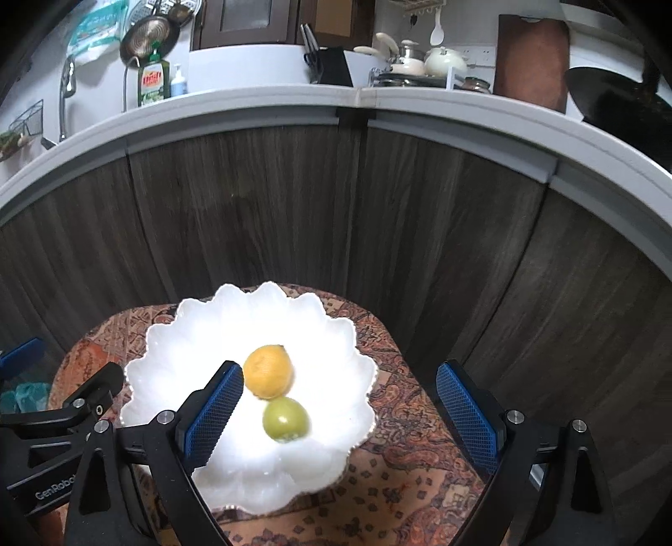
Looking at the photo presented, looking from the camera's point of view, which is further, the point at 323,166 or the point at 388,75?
the point at 388,75

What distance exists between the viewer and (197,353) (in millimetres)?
298

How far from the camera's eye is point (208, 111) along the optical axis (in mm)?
301

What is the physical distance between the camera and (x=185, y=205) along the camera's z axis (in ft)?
1.292

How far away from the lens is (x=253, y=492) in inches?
6.85

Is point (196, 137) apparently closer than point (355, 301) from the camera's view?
Yes

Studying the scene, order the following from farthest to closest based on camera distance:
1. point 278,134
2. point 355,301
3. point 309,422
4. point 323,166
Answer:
point 355,301 → point 323,166 → point 278,134 → point 309,422

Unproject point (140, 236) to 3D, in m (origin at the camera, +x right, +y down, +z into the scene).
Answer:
(-0.379, -0.100, 0.376)

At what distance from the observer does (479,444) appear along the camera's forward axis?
6.6 cm

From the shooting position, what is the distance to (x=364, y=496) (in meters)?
0.199

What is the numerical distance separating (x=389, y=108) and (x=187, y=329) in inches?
17.57

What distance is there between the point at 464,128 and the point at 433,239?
0.555 feet

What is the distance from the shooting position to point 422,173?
0.340 metres

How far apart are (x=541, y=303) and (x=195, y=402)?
31.7 cm

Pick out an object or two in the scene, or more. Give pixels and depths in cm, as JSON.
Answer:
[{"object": "yellow-orange fruit", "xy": [267, 371], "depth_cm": 26.3}, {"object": "patterned cloth", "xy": [402, 403], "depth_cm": 28.9}, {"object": "white scalloped plate", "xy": [176, 336], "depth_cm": 28.7}, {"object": "green fruit", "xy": [287, 419], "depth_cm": 22.8}]

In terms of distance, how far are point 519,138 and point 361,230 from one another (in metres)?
0.393

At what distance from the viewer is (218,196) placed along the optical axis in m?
0.417

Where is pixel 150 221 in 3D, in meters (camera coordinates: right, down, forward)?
(-0.351, -0.125, 0.373)
